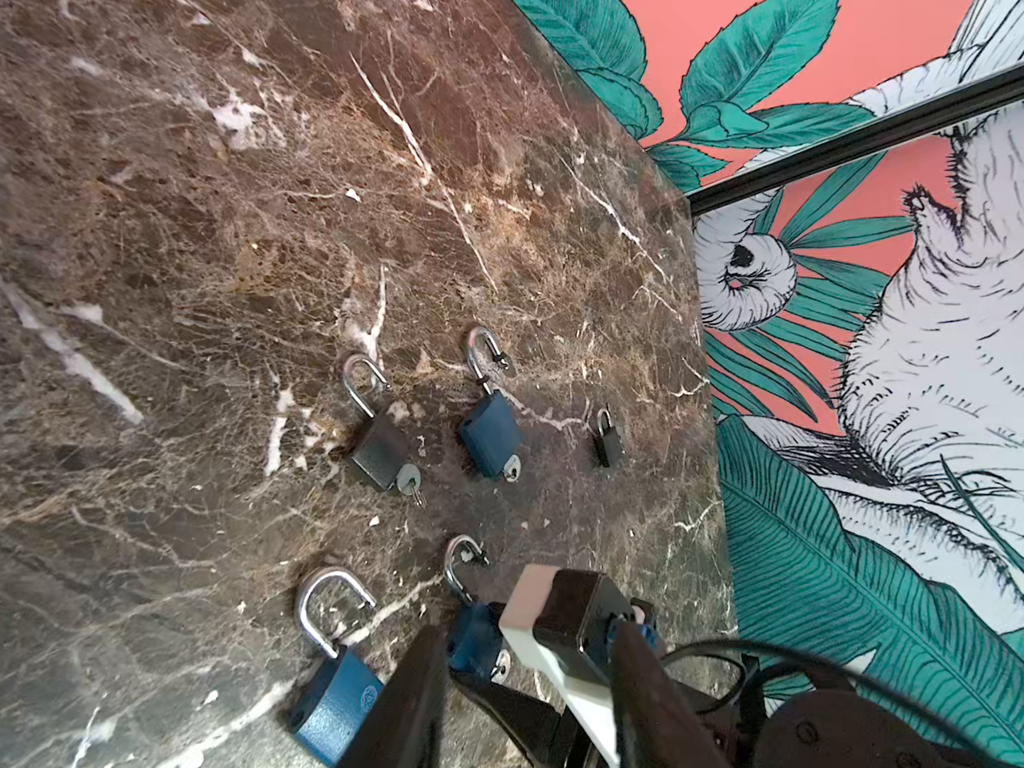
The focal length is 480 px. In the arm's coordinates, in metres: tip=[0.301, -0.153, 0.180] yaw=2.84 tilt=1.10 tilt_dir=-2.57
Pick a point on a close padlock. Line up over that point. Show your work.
Close padlock: pixel (490, 432)
Spot straight below the gripper: (190, 590)
Offset right in the image ≈ 0.158 m
Offset up in the image ≈ 0.079 m
Image right, in the arm's axes = (cos(yaw), sin(yaw)) = (cos(2.84), sin(2.84)) = (-0.955, 0.297)
Image up, in the arm's axes = (-sin(yaw), cos(yaw)) = (-0.297, -0.955)
Move = offset right × image right + offset up × image up = 0.158 × (-0.955, 0.297) + 0.079 × (-0.297, -0.955) = (-0.174, -0.029) m
Target = tip + move = (0.301, -0.153) + (-0.174, -0.029) = (0.127, -0.182) m
Distance to move = √((-0.174)² + (-0.029)²) = 0.176 m
Lined up before the move (within 0.02 m)? 0.176 ≥ 0.02, so no
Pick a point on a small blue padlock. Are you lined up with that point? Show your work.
Small blue padlock: pixel (330, 713)
Spot straight below the gripper: (190, 590)
Offset right in the image ≈ 0.059 m
Offset up in the image ≈ -0.053 m
Image right, in the arm's axes = (cos(yaw), sin(yaw)) = (cos(2.84), sin(2.84)) = (-0.955, 0.297)
Image up, in the arm's axes = (-sin(yaw), cos(yaw)) = (-0.297, -0.955)
Move = offset right × image right + offset up × image up = 0.059 × (-0.955, 0.297) + (-0.053) × (-0.297, -0.955) = (-0.041, 0.068) m
Target = tip + move = (0.301, -0.153) + (-0.041, 0.068) = (0.260, -0.085) m
Distance to move = √((-0.041)² + 0.068²) = 0.079 m
Lined up (within 0.02 m)? 0.079 ≥ 0.02, so no
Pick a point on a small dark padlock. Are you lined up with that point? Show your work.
Small dark padlock: pixel (609, 441)
Spot straight below the gripper: (190, 590)
Offset right in the image ≈ 0.334 m
Offset up in the image ≈ 0.097 m
Image right, in the arm's axes = (cos(yaw), sin(yaw)) = (cos(2.84), sin(2.84)) = (-0.955, 0.297)
Image up, in the arm's axes = (-sin(yaw), cos(yaw)) = (-0.297, -0.955)
Move = offset right × image right + offset up × image up = 0.334 × (-0.955, 0.297) + 0.097 × (-0.297, -0.955) = (-0.348, 0.007) m
Target = tip + move = (0.301, -0.153) + (-0.348, 0.007) = (-0.047, -0.146) m
Distance to move = √((-0.348)² + 0.007²) = 0.348 m
Lined up (within 0.02 m)? 0.348 ≥ 0.02, so no
